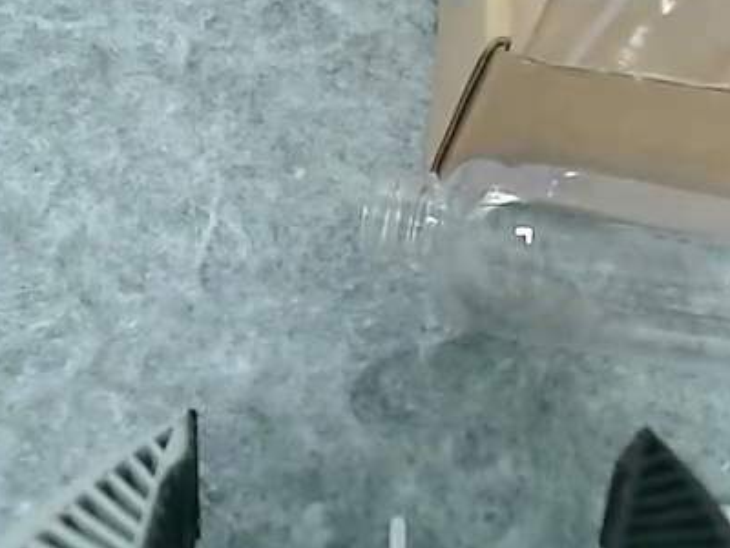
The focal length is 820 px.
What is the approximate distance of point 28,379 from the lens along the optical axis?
192 millimetres

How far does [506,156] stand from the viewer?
205 millimetres

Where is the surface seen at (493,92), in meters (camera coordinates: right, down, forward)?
(0.029, -0.041, 0.190)

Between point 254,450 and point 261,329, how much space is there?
0.032 meters

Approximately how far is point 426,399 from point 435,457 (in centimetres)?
1.4

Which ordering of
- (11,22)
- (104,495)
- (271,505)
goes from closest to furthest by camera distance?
(104,495) < (271,505) < (11,22)

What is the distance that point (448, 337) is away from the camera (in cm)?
20.7

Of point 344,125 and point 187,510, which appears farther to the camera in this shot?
point 344,125

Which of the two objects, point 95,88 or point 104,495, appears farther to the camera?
point 95,88

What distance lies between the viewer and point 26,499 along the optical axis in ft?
0.581

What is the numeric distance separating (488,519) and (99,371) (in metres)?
0.097

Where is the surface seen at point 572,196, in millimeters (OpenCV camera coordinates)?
(45, -17, 186)

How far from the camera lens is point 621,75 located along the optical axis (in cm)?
18.7

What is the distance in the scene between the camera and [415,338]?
0.678 feet

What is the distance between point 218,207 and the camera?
22.2 centimetres

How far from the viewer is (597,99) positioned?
189 millimetres

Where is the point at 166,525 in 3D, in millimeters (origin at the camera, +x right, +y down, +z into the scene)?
(-26, 33, 106)

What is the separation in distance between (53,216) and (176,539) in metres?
0.131

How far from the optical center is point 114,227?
8.56 inches

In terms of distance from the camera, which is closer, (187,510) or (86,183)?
(187,510)

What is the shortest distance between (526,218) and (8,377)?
126mm

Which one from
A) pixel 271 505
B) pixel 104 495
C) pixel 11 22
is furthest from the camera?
pixel 11 22

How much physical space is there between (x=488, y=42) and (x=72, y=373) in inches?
4.80
